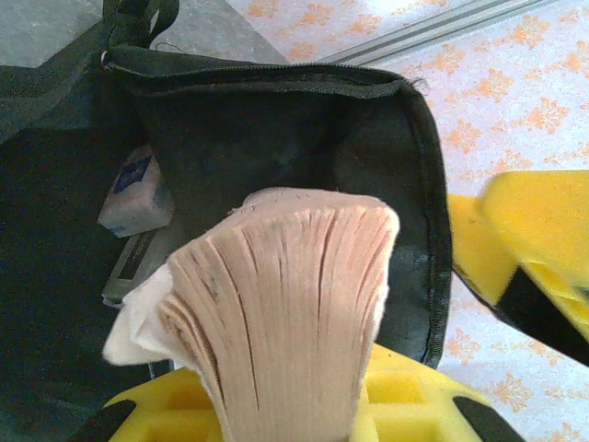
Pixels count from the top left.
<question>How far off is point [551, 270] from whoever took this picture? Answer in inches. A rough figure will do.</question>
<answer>4</answer>
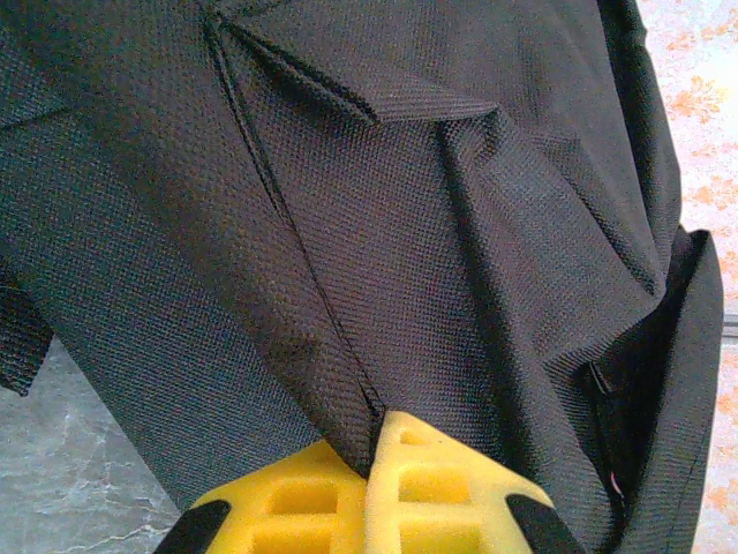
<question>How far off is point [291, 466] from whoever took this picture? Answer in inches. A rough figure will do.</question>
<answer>3</answer>
